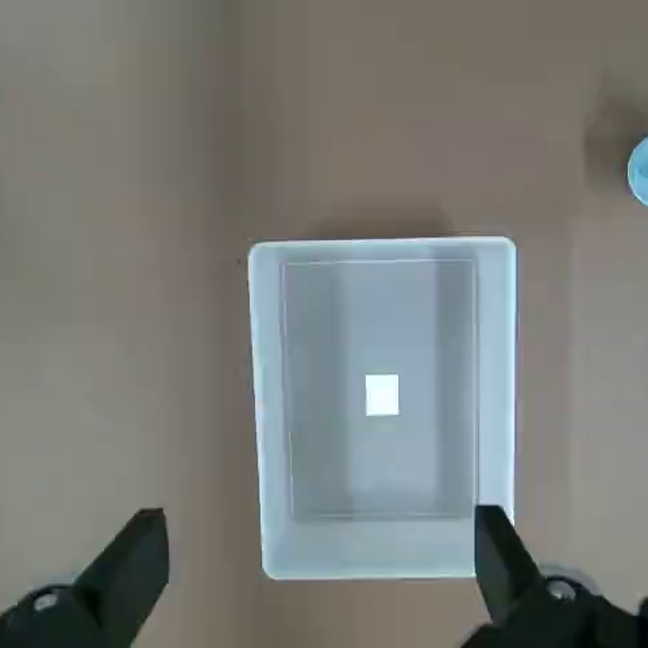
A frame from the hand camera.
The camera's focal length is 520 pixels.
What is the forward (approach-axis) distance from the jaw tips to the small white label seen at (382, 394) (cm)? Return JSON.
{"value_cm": 41.5}
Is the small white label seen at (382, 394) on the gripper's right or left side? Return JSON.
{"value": "right"}
